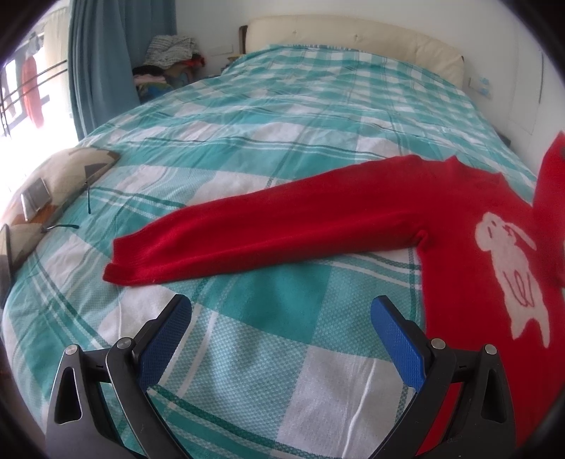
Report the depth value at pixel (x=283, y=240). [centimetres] 22.0cm
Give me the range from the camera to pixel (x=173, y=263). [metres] 0.207m
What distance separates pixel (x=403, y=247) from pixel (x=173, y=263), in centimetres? 25.0cm
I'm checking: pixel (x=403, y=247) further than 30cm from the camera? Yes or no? No
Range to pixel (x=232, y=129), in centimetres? 43.5cm
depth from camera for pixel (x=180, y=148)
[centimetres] 40.1cm
